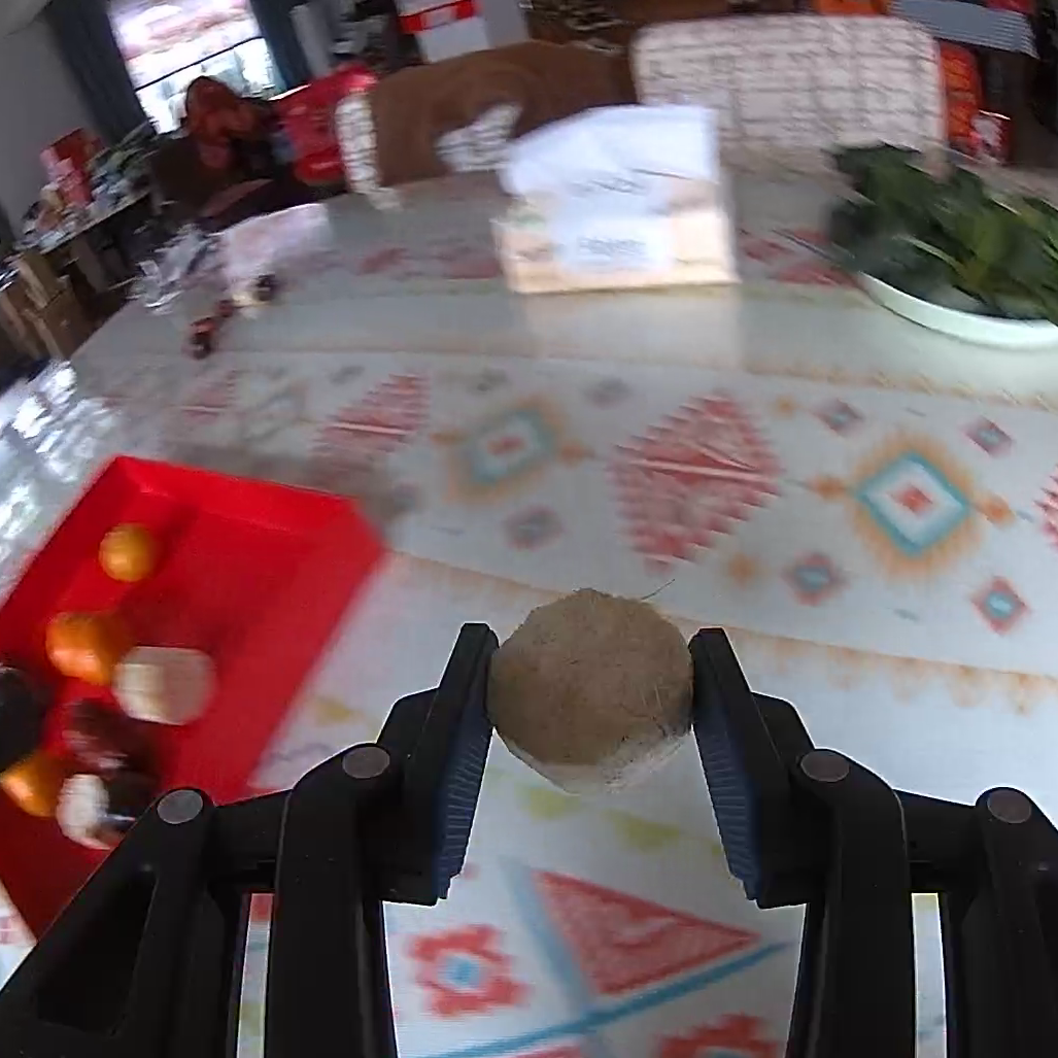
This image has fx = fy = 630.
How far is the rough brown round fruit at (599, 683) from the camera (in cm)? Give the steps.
Actual span ~ 3.5 cm
Edge pixels: (525, 764), (664, 615)
Span in pixels = sqrt((664 - 525)**2 + (764 - 615)**2) = 204 px
Distance = focal length * actual span / span in pixels = 630 * 3.5 / 204 = 10.8 cm
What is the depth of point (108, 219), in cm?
300.4
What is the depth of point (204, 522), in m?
0.311
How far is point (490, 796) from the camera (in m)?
0.184
